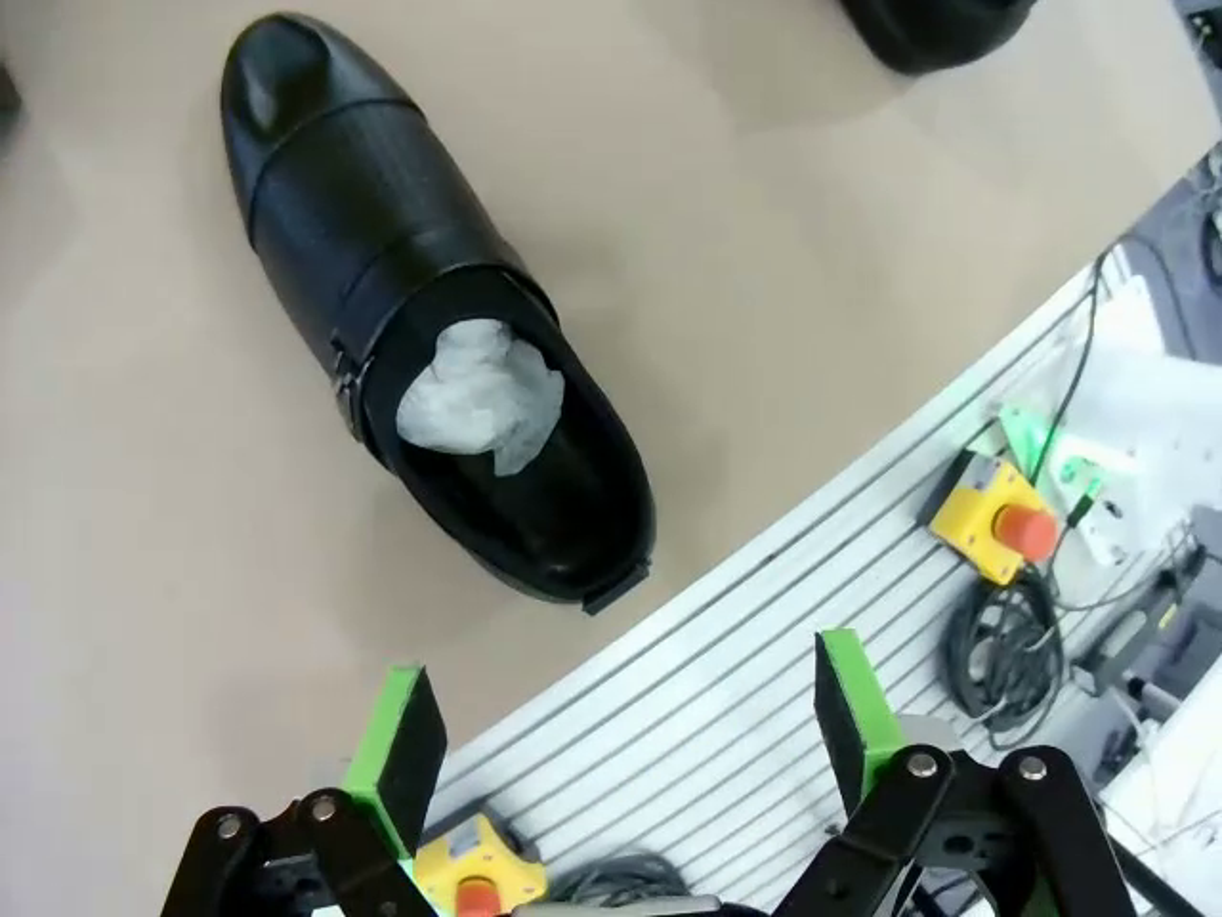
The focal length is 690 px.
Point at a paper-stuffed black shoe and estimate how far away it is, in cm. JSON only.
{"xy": [375, 239], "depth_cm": 20.8}
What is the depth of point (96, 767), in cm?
29.2
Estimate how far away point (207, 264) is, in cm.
26.1
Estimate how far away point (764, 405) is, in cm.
32.9
